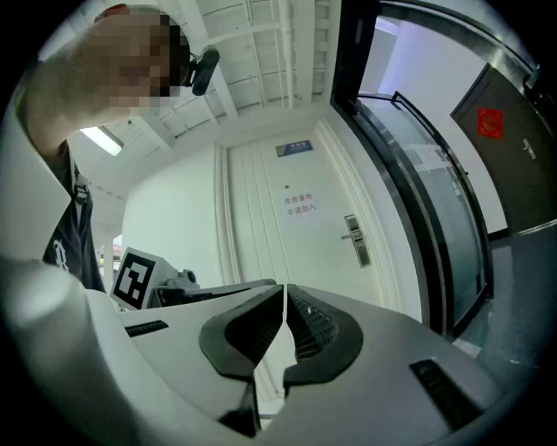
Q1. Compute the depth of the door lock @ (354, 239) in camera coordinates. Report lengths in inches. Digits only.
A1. 28.2

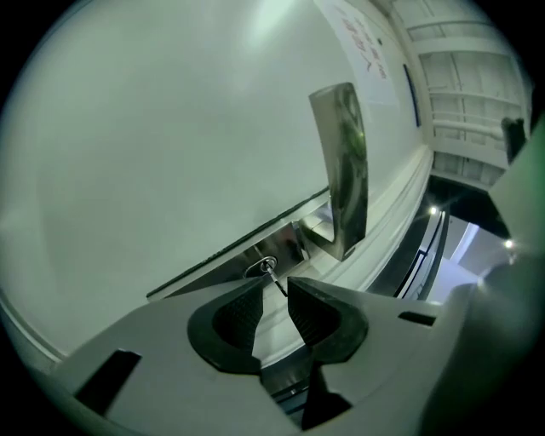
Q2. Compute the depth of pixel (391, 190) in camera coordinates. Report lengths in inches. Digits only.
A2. 8.7

